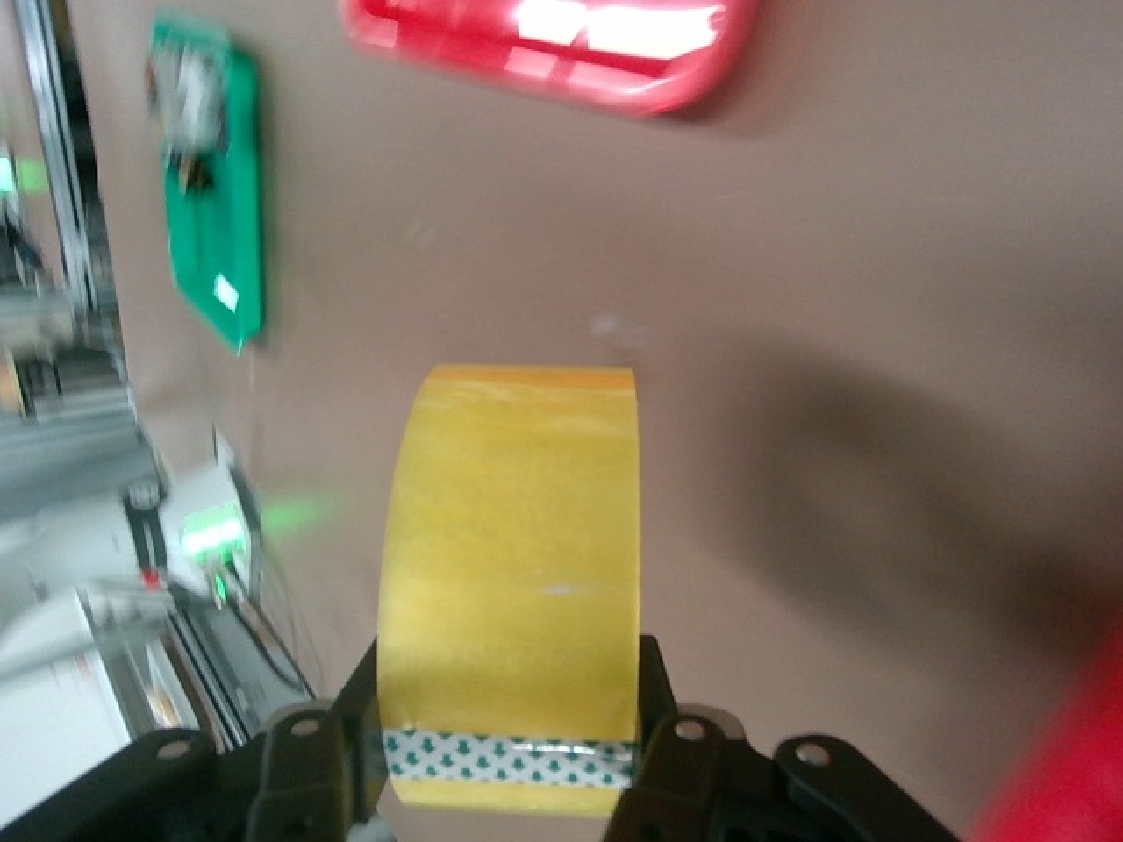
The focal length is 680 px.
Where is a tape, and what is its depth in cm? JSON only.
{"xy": [509, 595], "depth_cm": 12.9}
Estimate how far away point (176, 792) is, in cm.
10.0
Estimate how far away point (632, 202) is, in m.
0.355
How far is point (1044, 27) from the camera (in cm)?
21.6
